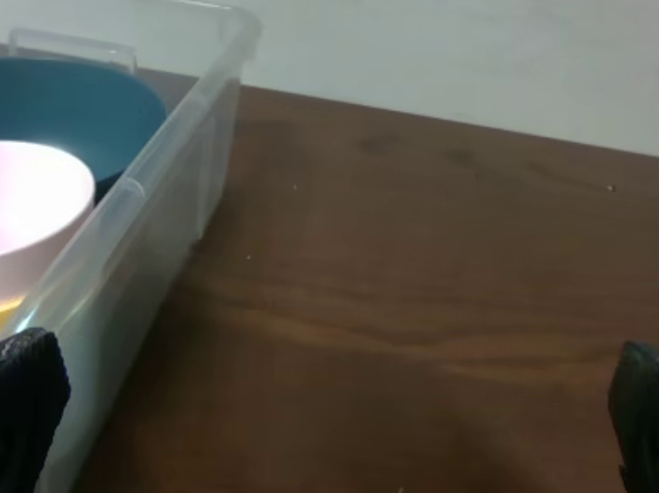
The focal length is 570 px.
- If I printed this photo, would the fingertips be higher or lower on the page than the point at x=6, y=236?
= lower
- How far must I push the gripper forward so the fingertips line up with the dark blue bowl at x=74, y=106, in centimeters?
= 28
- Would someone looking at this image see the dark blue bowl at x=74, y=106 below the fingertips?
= no
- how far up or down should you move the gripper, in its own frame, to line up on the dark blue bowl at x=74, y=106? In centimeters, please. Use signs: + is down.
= 4
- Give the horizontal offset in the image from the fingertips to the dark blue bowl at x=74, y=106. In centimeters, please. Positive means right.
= -17
